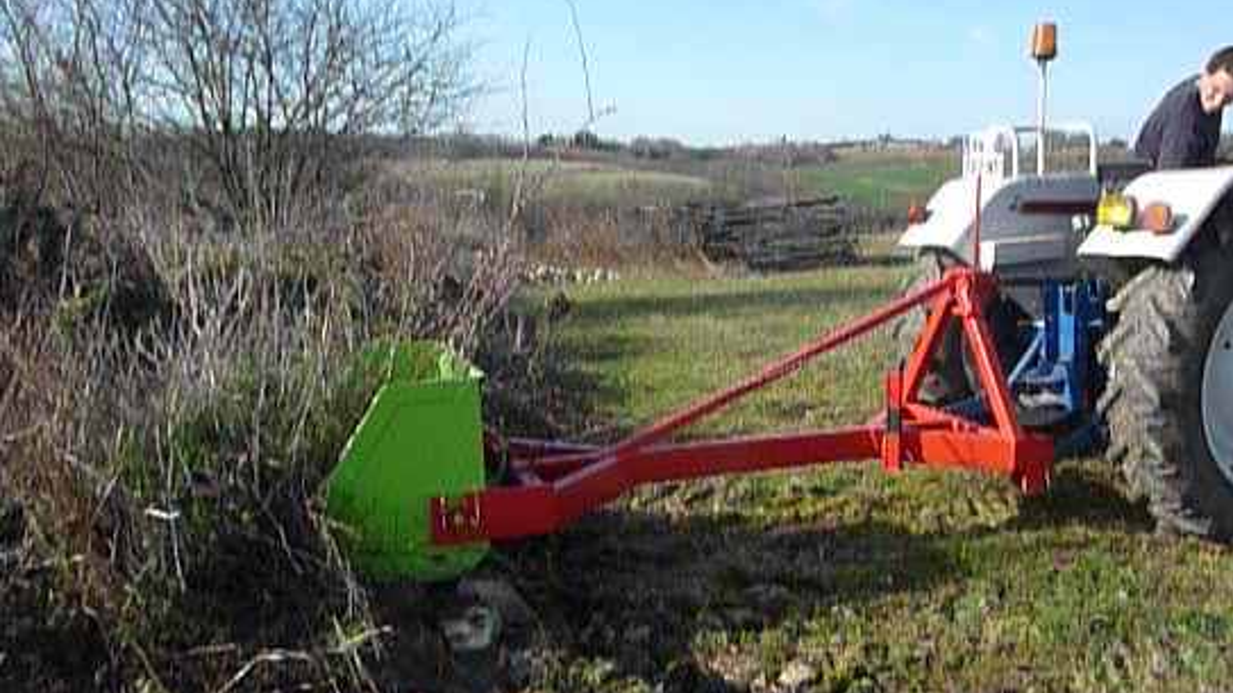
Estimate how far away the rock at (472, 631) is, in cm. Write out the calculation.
Edge pixels: (442, 628), (502, 628)
Real size ~ 16.7 cm
Apparent size = 502 - 442 = 60 px
Focal length ~ 1330 px
Depth = focal length * real size / apparent size = 1330 * 16.7 / 60 = 370.2 cm
